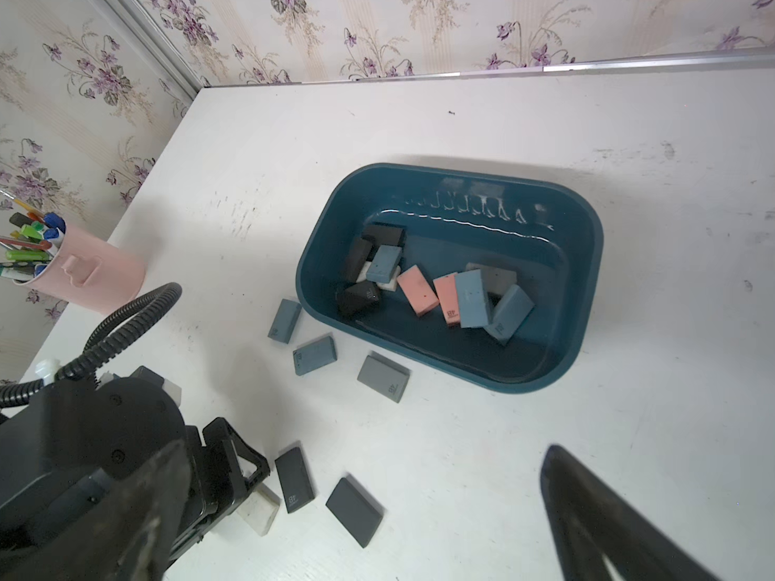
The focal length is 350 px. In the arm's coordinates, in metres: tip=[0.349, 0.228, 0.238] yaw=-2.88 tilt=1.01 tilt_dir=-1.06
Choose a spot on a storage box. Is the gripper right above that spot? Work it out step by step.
Storage box: at (476, 223)
Going straight down, the gripper lands at: (462, 470)
Offset right in the picture ≈ 0.042 m
Offset up in the picture ≈ 0.207 m
Picture right, in the arm's axes = (cos(yaw), sin(yaw)) = (cos(-2.88), sin(-2.88)) = (-0.966, -0.259)
Picture up, in the arm's axes = (-sin(yaw), cos(yaw)) = (0.259, -0.966)
Move = offset right × picture right + offset up × picture up = 0.042 × (-0.966, -0.259) + 0.207 × (0.259, -0.966) = (0.013, -0.211) m
New position = tip + move = (0.349, 0.228) + (0.013, -0.211) = (0.362, 0.017) m
Distance to move = √(0.013² + (-0.211)²) = 0.211 m
Lined up (within 0.02 m)? 0.211 ≥ 0.02, so no
